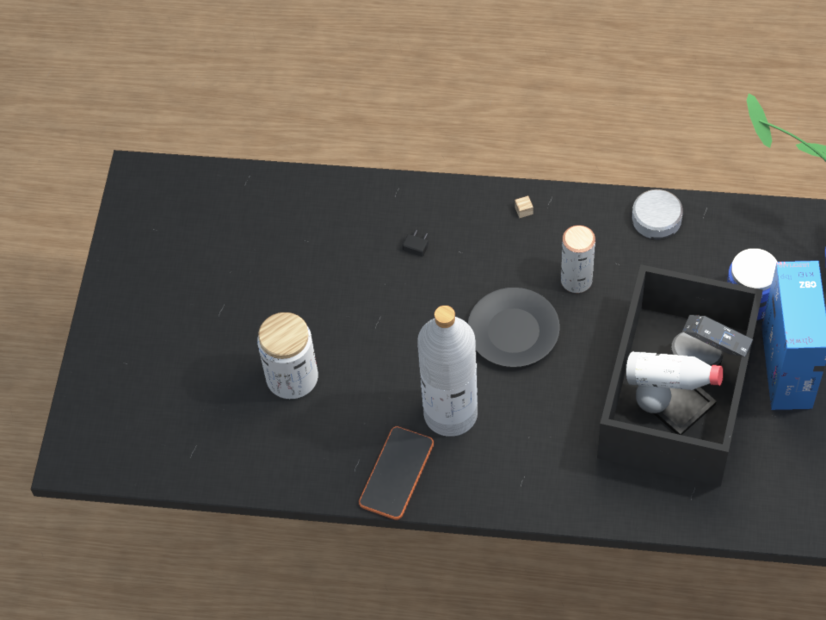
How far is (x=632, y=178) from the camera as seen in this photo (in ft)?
13.129

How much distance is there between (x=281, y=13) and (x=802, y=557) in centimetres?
200.1

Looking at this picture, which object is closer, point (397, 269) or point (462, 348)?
point (462, 348)

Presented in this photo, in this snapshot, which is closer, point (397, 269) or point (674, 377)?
point (674, 377)

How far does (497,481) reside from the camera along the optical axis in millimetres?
2948

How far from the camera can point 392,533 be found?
359.6cm

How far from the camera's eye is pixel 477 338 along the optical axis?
307.0 cm

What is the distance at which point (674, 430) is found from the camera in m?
2.968

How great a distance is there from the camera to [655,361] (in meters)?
2.909

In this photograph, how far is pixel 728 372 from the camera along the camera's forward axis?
3027mm

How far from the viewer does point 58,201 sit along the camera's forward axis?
404.1 centimetres

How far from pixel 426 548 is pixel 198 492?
0.736 m

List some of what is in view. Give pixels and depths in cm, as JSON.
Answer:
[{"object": "charger", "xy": [416, 244], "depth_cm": 316.7}, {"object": "phone", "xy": [396, 473], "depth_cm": 295.5}]

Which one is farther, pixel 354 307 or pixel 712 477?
pixel 354 307

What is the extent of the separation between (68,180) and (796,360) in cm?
185.3

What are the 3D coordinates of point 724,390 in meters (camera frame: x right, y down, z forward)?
(0.506, 0.131, 3.011)

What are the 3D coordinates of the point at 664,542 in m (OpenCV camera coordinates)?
(0.392, 0.361, 2.881)

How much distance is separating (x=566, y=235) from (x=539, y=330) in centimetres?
17.2
